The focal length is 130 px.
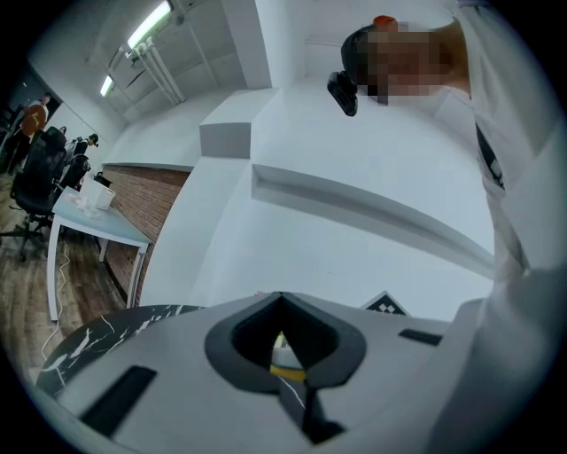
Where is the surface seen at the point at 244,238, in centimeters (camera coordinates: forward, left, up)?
(75.3, 22.7, -6.6)

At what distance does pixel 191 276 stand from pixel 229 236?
10.90 inches

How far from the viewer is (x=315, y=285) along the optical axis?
64.0 centimetres

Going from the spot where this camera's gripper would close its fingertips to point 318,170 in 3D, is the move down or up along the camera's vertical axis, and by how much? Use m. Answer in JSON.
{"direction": "up", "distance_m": 0.345}

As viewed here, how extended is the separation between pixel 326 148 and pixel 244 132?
465 millimetres

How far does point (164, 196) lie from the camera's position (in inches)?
38.54

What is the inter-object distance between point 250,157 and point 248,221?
0.367 meters

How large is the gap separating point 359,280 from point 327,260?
20.6 centimetres

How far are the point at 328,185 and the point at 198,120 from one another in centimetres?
151.9

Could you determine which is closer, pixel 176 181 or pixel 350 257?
pixel 350 257

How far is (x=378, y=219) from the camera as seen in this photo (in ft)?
2.280

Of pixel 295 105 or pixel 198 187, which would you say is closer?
pixel 198 187

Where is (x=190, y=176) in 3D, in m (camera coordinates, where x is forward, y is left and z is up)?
(0.724, 0.597, 0.325)

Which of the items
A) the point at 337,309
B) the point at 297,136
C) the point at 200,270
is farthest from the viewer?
the point at 297,136

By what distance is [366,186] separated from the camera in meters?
0.601

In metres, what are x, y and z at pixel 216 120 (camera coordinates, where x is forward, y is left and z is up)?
(0.633, 0.405, 0.647)

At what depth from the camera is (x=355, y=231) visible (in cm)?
69.4

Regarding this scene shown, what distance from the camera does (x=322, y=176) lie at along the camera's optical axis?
25.12 inches

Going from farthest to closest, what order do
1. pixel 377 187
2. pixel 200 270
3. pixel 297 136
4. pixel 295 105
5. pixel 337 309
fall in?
1. pixel 295 105
2. pixel 297 136
3. pixel 377 187
4. pixel 200 270
5. pixel 337 309

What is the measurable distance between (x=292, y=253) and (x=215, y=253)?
39.6 cm

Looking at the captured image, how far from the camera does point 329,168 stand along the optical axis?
2.138 ft

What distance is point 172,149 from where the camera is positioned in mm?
955

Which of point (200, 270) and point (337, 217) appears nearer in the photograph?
point (200, 270)

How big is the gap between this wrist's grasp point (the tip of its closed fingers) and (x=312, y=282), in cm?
60.2

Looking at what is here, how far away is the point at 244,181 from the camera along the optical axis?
69.8cm

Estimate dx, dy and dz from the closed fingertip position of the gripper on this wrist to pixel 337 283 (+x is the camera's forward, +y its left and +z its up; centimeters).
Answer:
(52.1, -26.9, -23.9)

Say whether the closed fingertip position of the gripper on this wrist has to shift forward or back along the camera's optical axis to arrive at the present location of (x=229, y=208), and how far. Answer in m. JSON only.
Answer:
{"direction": "forward", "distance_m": 0.525}
